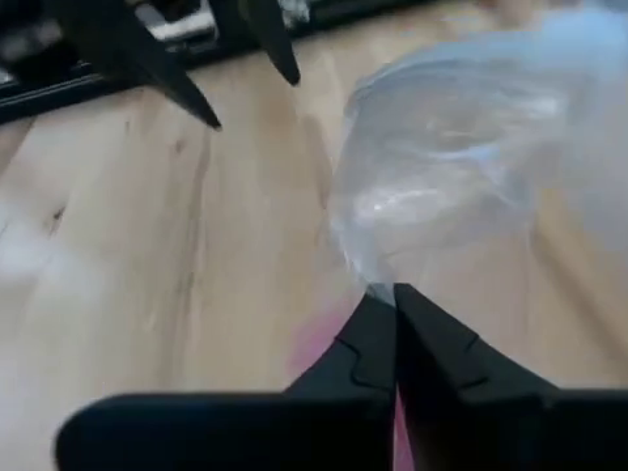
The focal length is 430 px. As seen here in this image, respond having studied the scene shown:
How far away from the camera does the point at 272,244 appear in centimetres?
30.0

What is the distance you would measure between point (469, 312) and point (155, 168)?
0.304 m

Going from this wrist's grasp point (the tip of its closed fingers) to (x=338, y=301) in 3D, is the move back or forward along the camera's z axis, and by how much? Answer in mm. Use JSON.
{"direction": "forward", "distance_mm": 147}

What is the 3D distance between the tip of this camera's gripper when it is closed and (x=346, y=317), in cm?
14.2

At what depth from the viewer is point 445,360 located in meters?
0.064

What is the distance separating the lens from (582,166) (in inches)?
10.79

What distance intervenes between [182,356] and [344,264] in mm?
111

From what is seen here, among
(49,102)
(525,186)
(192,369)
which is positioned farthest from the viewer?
(49,102)

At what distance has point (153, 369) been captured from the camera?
0.846 feet

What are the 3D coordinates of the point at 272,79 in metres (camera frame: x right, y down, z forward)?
(-0.043, -0.167, 0.461)

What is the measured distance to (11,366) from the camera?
0.287m

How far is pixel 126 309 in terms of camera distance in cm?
29.5

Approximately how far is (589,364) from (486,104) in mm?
224

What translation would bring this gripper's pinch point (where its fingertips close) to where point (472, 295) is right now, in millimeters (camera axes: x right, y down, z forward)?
(70, 15, 127)

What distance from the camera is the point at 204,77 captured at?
501mm

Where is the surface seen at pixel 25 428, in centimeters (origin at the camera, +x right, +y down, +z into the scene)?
(-16.1, 10.9, 25.4)

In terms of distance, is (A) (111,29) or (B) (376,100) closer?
(A) (111,29)

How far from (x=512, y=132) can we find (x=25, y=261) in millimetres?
393

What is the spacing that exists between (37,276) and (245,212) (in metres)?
0.164

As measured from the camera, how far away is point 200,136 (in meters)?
0.418

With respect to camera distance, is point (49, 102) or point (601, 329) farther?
point (49, 102)

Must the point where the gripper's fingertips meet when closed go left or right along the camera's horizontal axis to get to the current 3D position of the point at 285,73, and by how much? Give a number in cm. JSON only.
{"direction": "left", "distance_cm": 3.4}

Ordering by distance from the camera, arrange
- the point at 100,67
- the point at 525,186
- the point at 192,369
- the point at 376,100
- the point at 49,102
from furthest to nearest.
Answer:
the point at 49,102
the point at 376,100
the point at 525,186
the point at 192,369
the point at 100,67

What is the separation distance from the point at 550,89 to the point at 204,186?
297 mm

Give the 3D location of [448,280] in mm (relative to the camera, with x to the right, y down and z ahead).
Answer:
(79, 27, 245)

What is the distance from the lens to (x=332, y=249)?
0.931ft

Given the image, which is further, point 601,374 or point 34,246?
point 34,246
